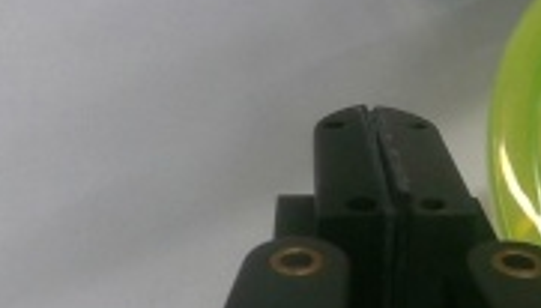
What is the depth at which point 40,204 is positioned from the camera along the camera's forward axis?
0.16m

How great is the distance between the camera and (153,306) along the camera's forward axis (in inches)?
5.83

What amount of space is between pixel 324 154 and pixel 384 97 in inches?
3.07

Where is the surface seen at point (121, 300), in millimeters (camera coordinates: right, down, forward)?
(-34, 33, 149)

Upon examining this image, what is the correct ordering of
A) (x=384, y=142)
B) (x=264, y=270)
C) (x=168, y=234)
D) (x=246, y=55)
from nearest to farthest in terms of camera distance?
(x=264, y=270) < (x=384, y=142) < (x=168, y=234) < (x=246, y=55)

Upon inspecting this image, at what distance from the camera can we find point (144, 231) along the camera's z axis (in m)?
0.16

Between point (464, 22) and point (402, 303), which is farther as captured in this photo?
point (464, 22)

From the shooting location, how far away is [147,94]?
0.583ft

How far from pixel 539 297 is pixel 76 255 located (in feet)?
0.38

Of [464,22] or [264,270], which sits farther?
[464,22]

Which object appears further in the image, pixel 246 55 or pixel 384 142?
pixel 246 55

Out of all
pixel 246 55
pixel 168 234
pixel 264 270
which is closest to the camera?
pixel 264 270

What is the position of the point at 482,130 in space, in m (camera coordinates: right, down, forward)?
(0.057, -0.006, 0.171)

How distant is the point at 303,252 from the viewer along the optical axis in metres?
0.08

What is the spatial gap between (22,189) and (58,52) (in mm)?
43

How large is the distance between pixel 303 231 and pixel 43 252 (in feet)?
0.29

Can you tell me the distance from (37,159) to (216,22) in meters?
0.06

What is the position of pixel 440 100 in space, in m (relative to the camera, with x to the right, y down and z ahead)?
(0.047, -0.015, 0.176)

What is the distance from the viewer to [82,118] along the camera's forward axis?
0.572 feet

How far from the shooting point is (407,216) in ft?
0.28

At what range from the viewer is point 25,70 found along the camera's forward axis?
0.599 feet

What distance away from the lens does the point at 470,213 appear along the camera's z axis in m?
0.08
